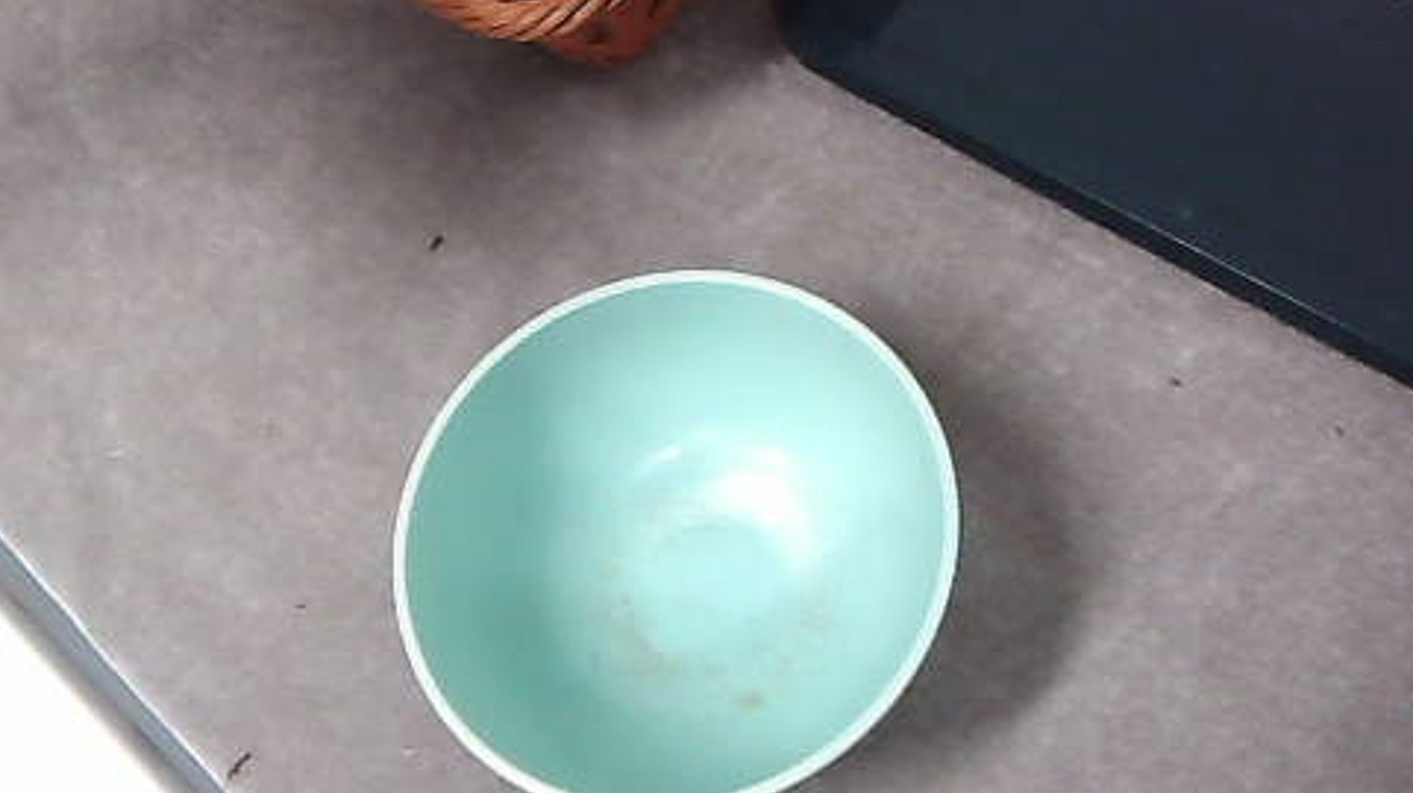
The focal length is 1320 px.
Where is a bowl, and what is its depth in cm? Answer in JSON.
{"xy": [677, 544], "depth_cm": 33.2}
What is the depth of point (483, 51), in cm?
39.9
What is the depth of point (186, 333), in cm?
40.5
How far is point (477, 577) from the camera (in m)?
0.317
